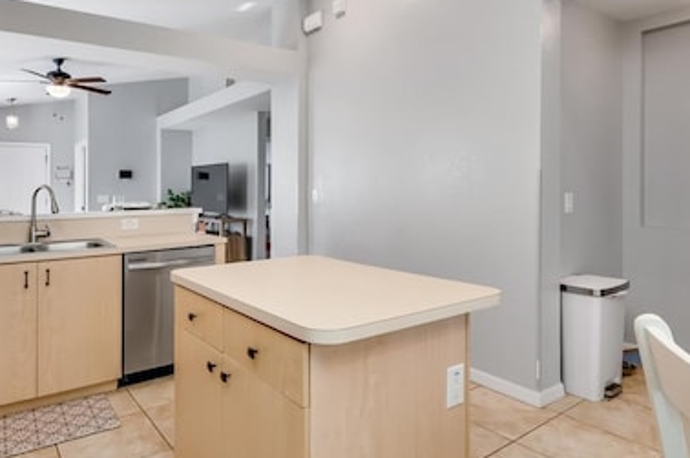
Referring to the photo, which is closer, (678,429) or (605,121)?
(678,429)

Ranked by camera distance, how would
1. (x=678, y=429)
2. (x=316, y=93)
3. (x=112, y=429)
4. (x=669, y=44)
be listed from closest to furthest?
(x=678, y=429) → (x=112, y=429) → (x=669, y=44) → (x=316, y=93)

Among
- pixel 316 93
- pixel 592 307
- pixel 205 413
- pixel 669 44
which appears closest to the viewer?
pixel 205 413

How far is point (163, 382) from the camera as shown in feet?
9.60

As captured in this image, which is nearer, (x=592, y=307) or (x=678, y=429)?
(x=678, y=429)

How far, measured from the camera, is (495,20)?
279 cm

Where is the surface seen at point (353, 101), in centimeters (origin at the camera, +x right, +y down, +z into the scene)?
(5, -103, 378)

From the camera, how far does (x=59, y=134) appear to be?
812cm

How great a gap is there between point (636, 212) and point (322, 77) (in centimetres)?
255

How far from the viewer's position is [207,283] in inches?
62.6

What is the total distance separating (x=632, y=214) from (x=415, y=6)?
210 centimetres

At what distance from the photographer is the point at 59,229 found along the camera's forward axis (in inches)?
116

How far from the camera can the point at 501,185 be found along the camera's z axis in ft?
9.35

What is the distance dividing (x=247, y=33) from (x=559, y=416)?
5.08 m

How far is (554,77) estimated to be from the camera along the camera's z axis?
271cm

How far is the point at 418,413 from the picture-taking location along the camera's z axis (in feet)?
4.70

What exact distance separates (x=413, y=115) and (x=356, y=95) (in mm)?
636

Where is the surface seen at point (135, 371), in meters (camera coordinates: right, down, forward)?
(-1.27, 0.85, 2.82)

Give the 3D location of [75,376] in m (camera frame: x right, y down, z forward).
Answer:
(-1.51, 0.82, 2.57)

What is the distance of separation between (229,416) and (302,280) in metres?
0.50

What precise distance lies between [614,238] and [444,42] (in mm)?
1820

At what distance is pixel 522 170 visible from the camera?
108 inches
